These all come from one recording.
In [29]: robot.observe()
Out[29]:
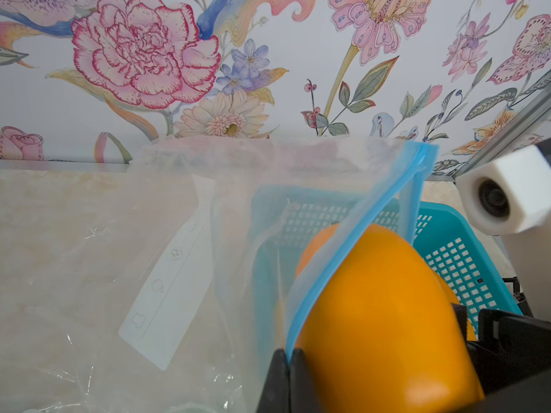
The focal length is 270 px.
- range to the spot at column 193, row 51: 0.335 meters
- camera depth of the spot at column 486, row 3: 0.371 meters
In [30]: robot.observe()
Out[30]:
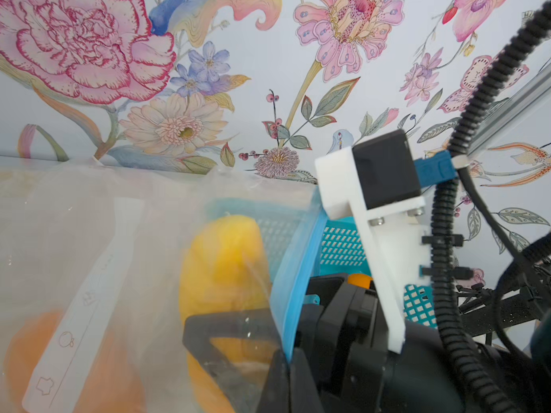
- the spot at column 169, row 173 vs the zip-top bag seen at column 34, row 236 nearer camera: The zip-top bag seen at column 34, row 236
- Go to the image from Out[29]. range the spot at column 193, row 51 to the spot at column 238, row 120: 0.109 meters
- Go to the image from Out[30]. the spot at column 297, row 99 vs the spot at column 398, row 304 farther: The spot at column 297, row 99
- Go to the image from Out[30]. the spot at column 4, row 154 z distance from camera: 0.359 meters
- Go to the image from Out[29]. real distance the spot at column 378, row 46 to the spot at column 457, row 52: 0.150 meters
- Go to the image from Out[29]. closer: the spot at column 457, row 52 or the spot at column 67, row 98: The spot at column 67, row 98
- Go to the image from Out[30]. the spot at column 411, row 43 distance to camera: 0.393 meters
